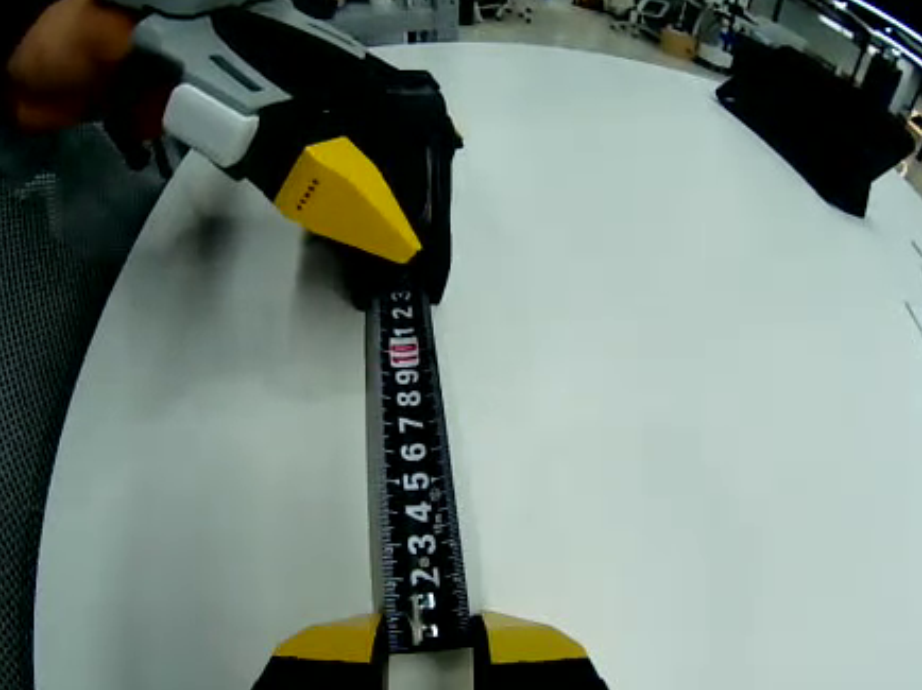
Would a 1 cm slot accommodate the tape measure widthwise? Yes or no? No
